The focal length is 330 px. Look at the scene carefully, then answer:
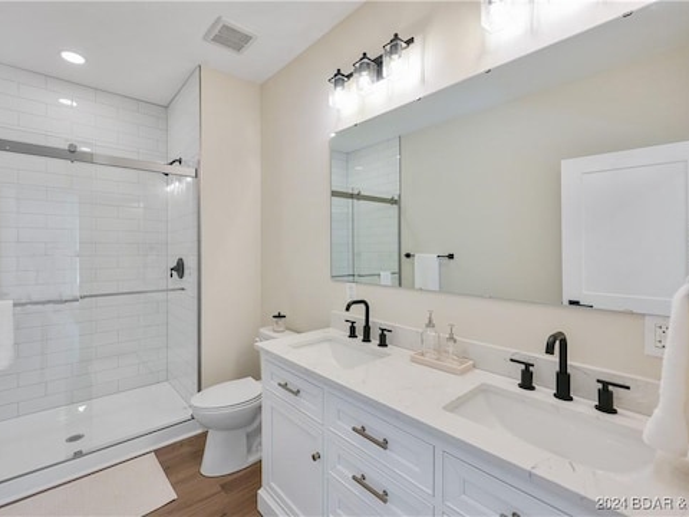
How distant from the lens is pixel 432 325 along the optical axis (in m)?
1.50

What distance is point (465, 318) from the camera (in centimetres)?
147

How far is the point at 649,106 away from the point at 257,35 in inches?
79.6

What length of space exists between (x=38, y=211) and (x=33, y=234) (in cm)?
17

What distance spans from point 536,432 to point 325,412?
71 cm

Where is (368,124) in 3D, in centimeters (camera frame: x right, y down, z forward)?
(11, -73, 182)

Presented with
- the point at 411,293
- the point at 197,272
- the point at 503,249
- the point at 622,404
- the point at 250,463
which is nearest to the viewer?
the point at 622,404

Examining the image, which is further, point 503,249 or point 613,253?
point 503,249

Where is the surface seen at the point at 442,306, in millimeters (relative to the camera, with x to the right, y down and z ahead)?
(428, 218, 1553)

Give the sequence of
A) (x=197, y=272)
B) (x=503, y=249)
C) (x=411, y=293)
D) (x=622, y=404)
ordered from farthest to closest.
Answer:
(x=197, y=272)
(x=411, y=293)
(x=503, y=249)
(x=622, y=404)

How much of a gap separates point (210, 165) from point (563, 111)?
212 cm

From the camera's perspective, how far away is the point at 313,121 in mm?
2155

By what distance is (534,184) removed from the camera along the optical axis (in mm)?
1300

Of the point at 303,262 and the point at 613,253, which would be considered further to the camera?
the point at 303,262

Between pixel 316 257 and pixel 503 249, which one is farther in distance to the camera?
pixel 316 257

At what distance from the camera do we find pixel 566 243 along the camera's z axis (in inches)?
48.1

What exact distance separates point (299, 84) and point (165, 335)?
7.88ft

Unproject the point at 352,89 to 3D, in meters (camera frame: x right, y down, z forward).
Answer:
(0.03, -0.97, 1.91)

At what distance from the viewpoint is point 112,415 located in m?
2.25

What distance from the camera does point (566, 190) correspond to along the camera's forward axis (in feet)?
4.03

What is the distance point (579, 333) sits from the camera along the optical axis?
1205mm

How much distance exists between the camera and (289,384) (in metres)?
1.48

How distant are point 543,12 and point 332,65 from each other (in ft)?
3.84
